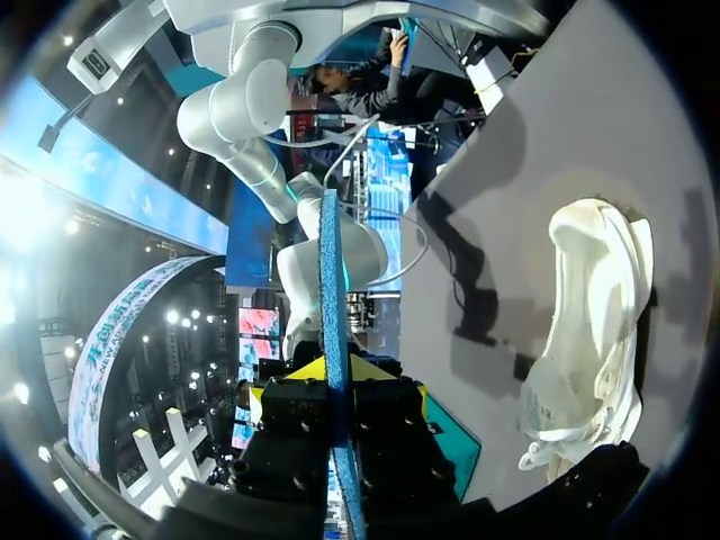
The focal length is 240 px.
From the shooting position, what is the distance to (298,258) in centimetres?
34.7

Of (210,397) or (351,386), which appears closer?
(351,386)

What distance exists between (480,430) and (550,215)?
38.0 centimetres

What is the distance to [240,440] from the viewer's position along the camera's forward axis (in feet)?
16.715

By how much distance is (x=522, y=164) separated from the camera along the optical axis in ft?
0.861

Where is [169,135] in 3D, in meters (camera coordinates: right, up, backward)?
(-4.046, 2.961, -3.472)

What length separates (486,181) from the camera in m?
0.366

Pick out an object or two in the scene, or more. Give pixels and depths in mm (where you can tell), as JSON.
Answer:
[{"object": "sneaker", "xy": [585, 339]}, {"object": "blue-edged insole", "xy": [329, 282], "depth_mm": 87}]

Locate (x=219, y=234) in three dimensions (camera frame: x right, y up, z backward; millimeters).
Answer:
(-3378, 885, -5404)

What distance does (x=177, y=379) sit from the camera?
405.2cm

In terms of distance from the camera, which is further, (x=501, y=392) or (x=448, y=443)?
(x=448, y=443)

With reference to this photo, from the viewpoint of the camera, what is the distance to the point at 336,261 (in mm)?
90

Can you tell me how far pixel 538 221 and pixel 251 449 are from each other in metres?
0.365

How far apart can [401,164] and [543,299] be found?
2521mm

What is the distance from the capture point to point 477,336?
0.395 metres

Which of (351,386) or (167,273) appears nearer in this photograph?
(351,386)

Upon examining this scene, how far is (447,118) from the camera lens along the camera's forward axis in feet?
4.145

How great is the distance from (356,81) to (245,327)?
6.400 metres
